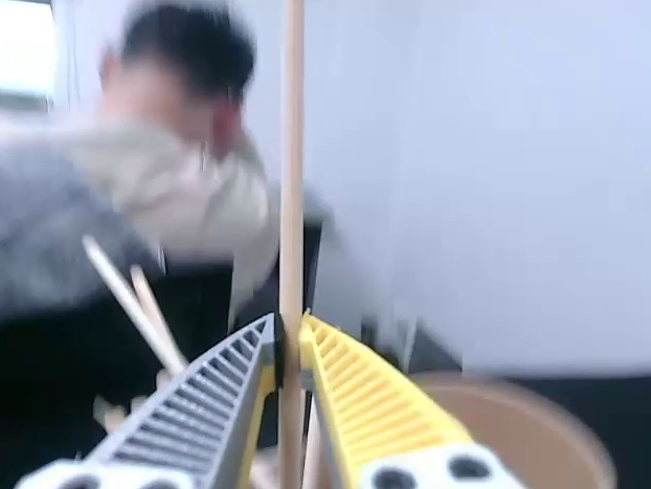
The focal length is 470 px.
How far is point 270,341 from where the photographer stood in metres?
0.12

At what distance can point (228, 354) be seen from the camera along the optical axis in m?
0.11

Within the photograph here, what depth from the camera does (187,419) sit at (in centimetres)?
8.9

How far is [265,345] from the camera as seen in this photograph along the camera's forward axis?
117 millimetres
